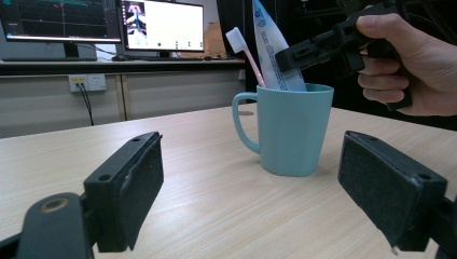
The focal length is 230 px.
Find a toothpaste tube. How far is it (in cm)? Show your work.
Pixel: (286, 81)
Endpoints: (257, 53), (286, 43)
Apparent span = √((286 - 257)² + (53 - 43)²) = 31 px
Physical span ≈ 3.4 cm
Depth = focal length × physical span / apparent span = 230 × 3.4 / 31 = 25.2 cm
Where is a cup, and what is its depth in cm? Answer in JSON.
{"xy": [292, 111], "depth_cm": 24.5}
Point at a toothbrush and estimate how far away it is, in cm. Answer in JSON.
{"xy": [237, 41], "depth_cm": 27.0}
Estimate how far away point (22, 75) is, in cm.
100.1
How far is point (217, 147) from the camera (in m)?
0.36
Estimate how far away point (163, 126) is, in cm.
46.0
